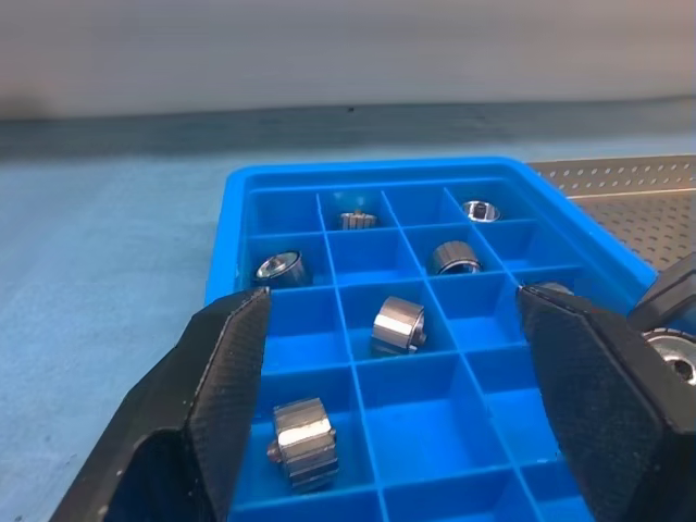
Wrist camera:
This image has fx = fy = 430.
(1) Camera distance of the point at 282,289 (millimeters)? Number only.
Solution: 240
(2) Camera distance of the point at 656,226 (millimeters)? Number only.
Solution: 368
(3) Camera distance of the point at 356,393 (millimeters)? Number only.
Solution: 185
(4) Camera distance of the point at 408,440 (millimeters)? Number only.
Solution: 199
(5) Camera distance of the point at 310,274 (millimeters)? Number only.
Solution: 281
